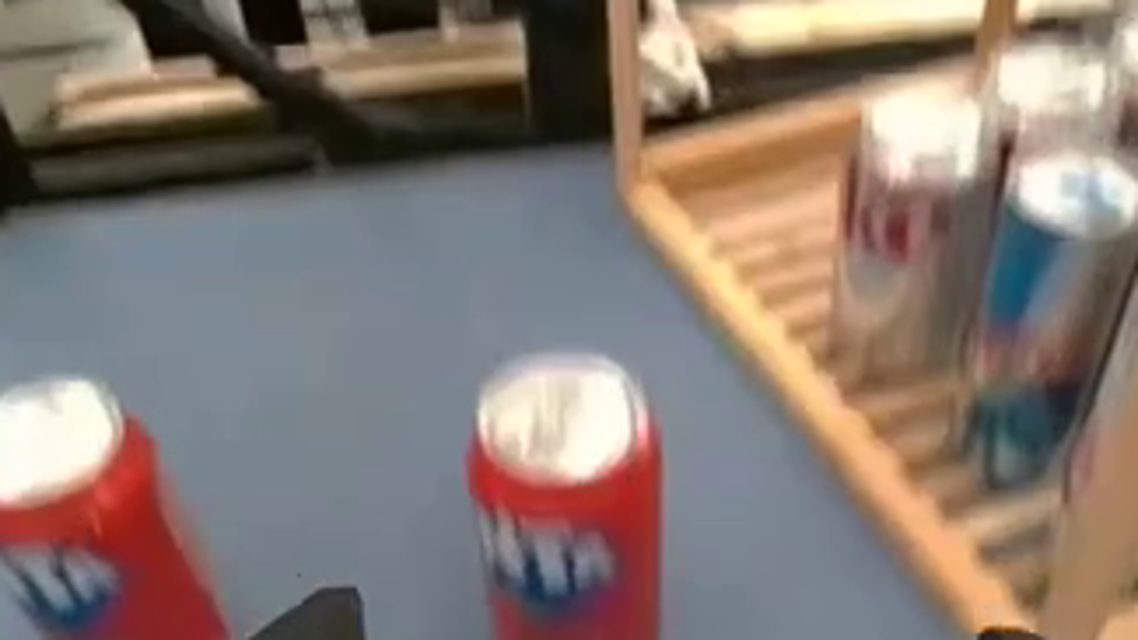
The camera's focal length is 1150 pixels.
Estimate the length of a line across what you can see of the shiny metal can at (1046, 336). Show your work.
Real size ~ 14.1 cm
Edge pixels: (1008, 489), (1093, 149)
Size in the image = sqrt((1093 - 1008)**2 + (489 - 149)**2) = 350 px
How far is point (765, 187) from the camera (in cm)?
66.2
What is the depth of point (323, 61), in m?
0.774
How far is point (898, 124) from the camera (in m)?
0.471
